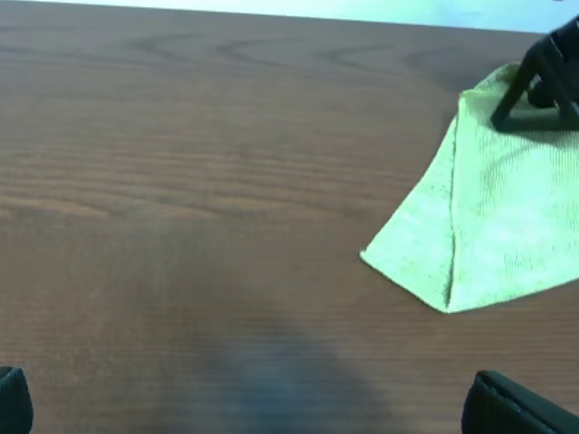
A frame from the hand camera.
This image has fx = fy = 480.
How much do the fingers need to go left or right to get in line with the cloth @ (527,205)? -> Right 8.6 in.
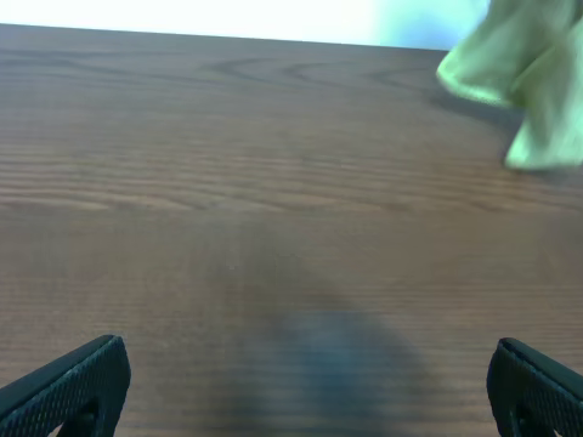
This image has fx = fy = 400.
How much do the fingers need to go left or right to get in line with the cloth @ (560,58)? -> Right 8.7 in.
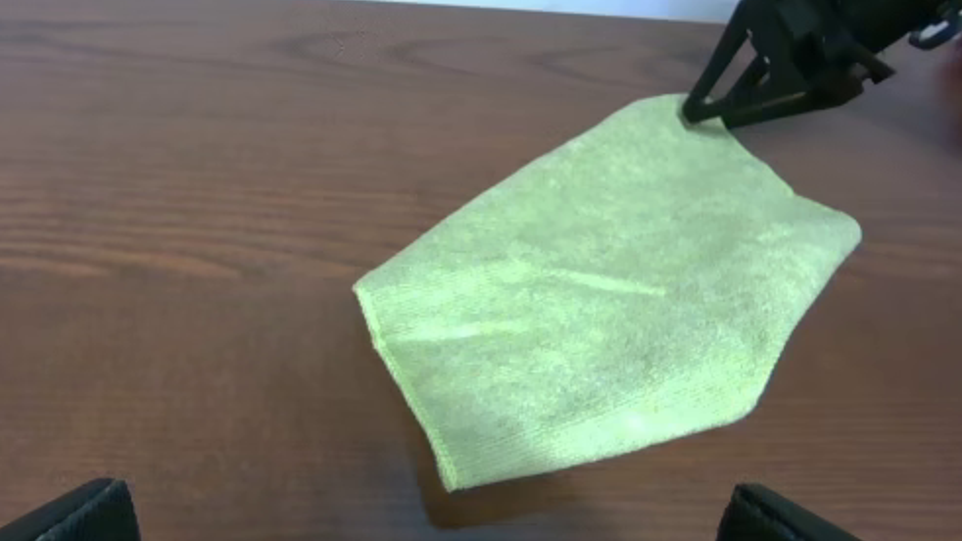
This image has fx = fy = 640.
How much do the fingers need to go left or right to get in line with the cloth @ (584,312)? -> Right 3.1 in.
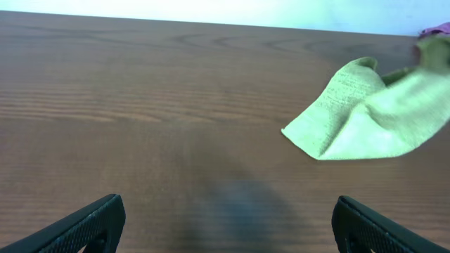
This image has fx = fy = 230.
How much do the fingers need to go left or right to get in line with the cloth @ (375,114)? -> Right 8.0 in.
